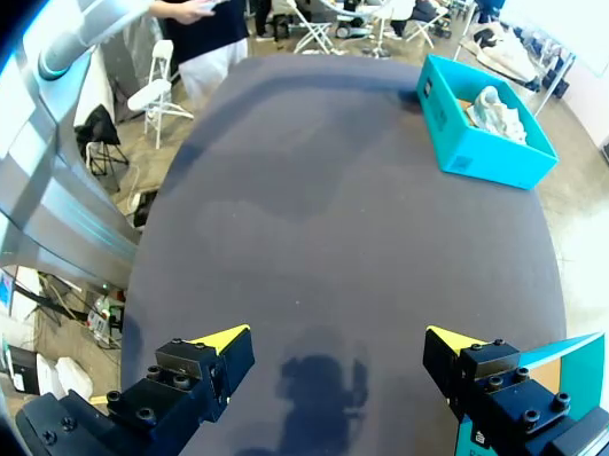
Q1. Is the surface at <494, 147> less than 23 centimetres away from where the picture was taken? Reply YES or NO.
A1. NO

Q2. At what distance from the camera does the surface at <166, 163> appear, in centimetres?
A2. Maybe 162.1 centimetres.

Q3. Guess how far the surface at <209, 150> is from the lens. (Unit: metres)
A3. I'd estimate 0.538 metres.

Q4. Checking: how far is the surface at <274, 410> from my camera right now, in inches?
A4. The camera is 11.4 inches from the surface at <274, 410>.

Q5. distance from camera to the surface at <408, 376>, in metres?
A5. Approximately 0.297 metres.

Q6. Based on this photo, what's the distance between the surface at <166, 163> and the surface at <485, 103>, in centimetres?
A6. The distance is about 195.4 centimetres.

